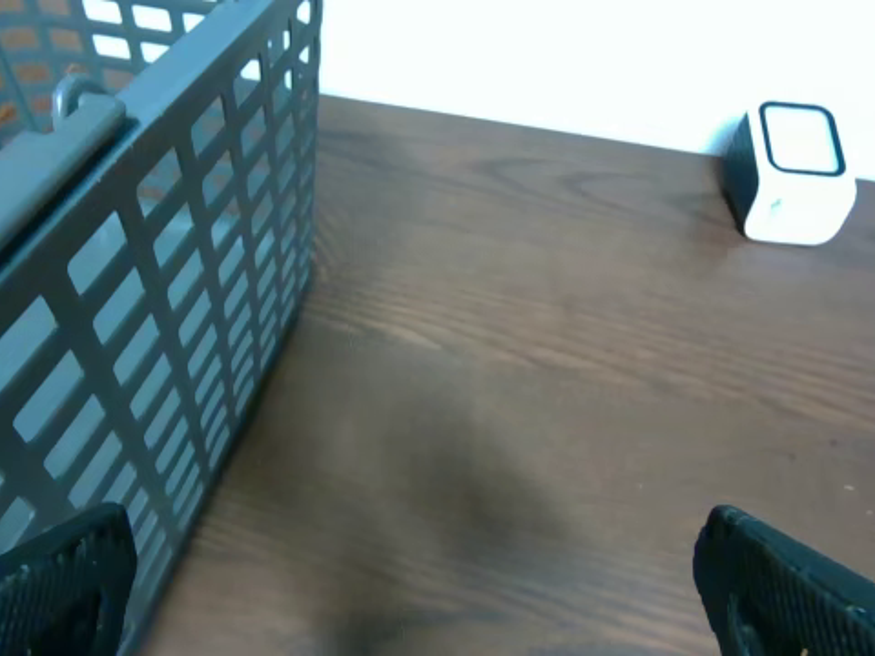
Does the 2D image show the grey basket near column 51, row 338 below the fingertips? no
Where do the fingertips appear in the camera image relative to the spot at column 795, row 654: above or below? above
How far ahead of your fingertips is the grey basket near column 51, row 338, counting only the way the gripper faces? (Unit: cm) 6.7cm
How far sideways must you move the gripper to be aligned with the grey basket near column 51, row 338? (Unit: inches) left 3.7in
